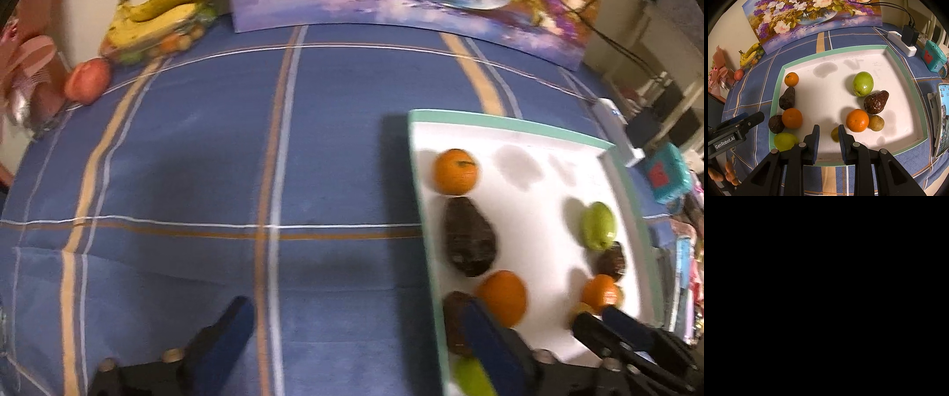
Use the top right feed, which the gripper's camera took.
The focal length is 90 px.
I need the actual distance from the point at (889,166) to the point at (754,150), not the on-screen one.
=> approximately 29.3 cm
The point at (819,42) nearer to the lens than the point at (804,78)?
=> no
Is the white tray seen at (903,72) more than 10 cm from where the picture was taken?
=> yes
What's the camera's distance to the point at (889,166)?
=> approximately 4.7 cm
